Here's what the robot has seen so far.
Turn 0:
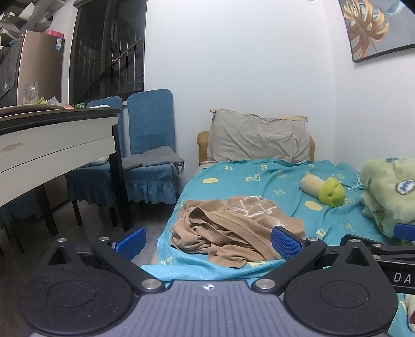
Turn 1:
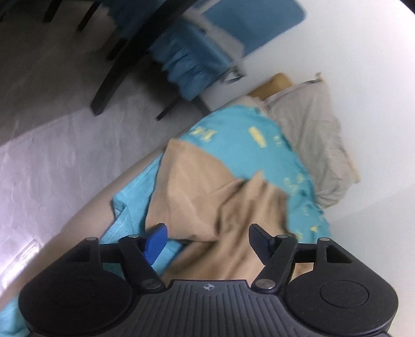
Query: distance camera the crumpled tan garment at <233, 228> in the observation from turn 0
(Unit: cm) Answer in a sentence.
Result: From where the picture was taken, the crumpled tan garment at <233, 228> in the observation from turn 0 is about 39.7 cm away.
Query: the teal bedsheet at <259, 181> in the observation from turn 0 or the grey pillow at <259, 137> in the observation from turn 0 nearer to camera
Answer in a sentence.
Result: Between the teal bedsheet at <259, 181> in the observation from turn 0 and the grey pillow at <259, 137> in the observation from turn 0, the one more in the foreground is the teal bedsheet.
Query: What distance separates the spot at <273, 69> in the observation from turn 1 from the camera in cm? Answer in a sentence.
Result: The distance from the camera to the spot at <273, 69> in the observation from turn 1 comes out to 93.2 cm.
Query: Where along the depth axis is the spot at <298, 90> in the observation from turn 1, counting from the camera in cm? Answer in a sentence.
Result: The camera sees the spot at <298, 90> in the observation from turn 1 at a depth of 79.5 cm.
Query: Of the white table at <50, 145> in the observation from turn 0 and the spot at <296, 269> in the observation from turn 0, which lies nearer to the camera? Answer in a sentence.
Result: Looking at the white table at <50, 145> in the observation from turn 0 and the spot at <296, 269> in the observation from turn 0, the camera sits closer to the spot at <296, 269> in the observation from turn 0.
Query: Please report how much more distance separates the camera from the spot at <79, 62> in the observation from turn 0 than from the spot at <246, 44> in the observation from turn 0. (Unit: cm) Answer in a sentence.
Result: Depth-wise, the spot at <79, 62> in the observation from turn 0 exceeds the spot at <246, 44> in the observation from turn 0 by 25.0 cm.
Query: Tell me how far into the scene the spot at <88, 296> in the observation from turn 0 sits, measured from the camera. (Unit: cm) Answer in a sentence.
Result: The depth of the spot at <88, 296> in the observation from turn 0 is 4.3 cm.
